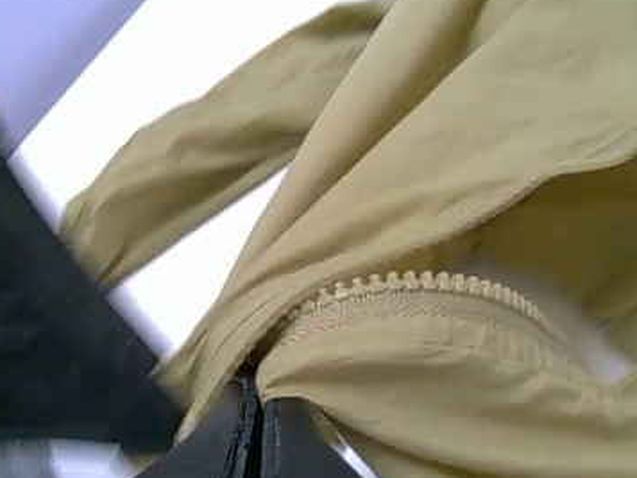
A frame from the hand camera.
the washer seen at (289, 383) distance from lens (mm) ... no washer in this image
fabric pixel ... (260, 396)
